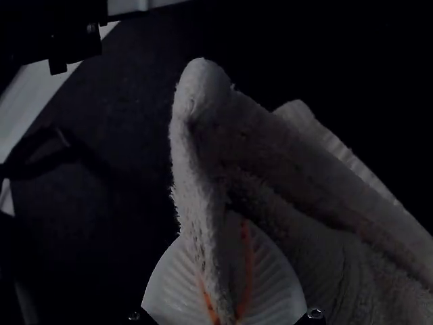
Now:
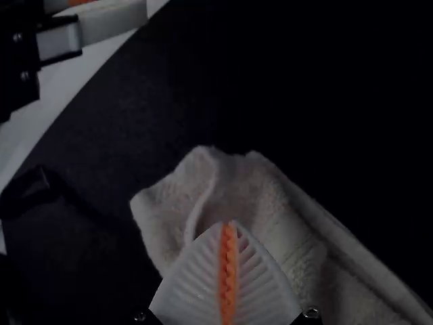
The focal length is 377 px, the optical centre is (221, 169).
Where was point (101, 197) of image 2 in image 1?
[119, 151]
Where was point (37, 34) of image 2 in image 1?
out of view
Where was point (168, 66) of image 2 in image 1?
[193, 24]
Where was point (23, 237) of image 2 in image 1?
[33, 196]
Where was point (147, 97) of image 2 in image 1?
[170, 53]
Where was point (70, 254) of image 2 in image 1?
[84, 211]
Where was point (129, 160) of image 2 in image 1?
[151, 113]
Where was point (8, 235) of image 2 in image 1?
[17, 195]
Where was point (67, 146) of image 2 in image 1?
[83, 102]
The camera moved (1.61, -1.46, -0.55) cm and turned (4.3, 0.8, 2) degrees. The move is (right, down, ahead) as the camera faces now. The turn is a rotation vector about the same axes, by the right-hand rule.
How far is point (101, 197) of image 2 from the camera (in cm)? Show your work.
Same point in image 1: (119, 151)
Lens distortion: too large to triangulate
Estimated depth ~ 34.9 cm
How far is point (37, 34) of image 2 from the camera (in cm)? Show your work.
Same point in image 1: out of view, so can't triangulate
Estimated depth ~ 14.8 cm
